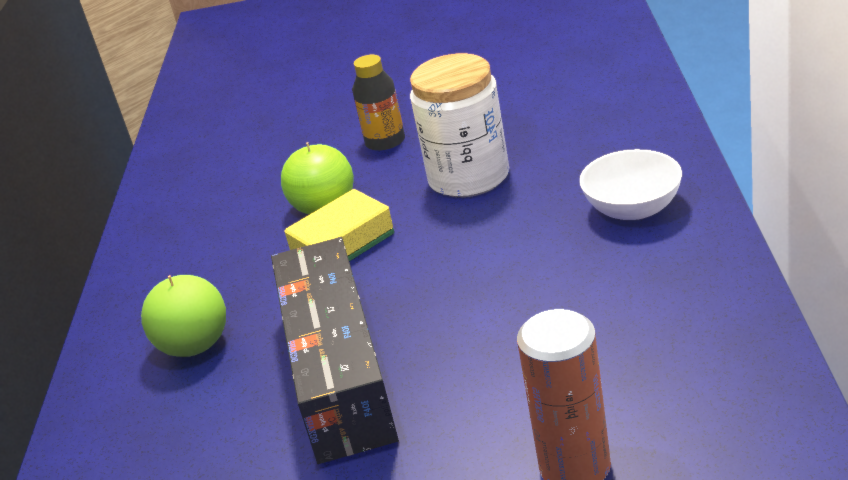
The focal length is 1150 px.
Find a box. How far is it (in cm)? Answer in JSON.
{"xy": [331, 352], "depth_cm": 91.0}
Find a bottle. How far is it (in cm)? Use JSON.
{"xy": [377, 104], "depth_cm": 126.5}
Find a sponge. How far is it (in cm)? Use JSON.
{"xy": [346, 221], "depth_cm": 112.7}
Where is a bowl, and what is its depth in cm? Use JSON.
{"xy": [631, 183], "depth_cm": 113.8}
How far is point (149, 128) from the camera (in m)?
1.45
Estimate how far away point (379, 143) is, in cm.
129.3
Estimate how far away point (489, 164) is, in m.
1.17
